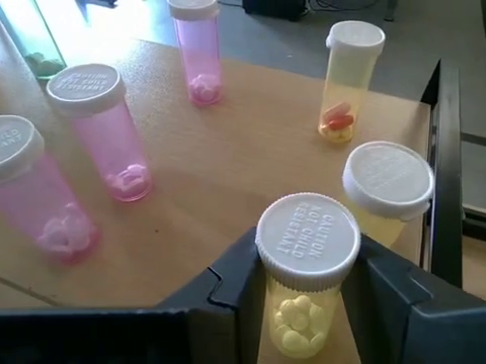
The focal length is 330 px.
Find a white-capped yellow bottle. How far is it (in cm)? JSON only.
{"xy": [355, 38], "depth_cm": 15.3}
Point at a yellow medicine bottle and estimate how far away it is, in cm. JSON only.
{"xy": [306, 231], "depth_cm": 8.2}
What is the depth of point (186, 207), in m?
0.163
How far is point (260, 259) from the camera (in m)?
0.080
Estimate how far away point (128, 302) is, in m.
0.131
